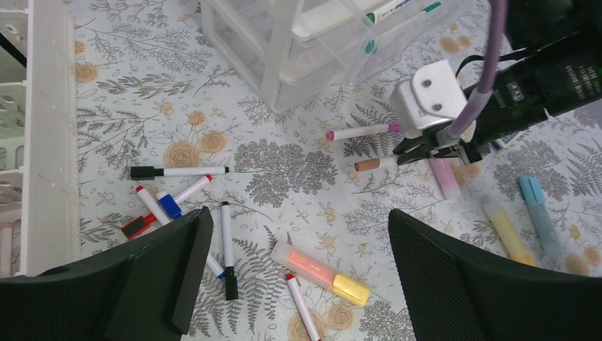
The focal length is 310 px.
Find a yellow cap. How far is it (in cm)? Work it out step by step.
Location: (350, 289)
Edges: (333, 281), (367, 299)
Size in the image = sqrt((367 - 333)^2 + (299 - 281)^2) = 38 px
Real size: about 4.3 cm
Depth = focal length * real size / size in the image = 310 * 4.3 / 38 = 35.1 cm
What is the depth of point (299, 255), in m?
0.334
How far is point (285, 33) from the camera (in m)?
0.296
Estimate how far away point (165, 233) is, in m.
0.106
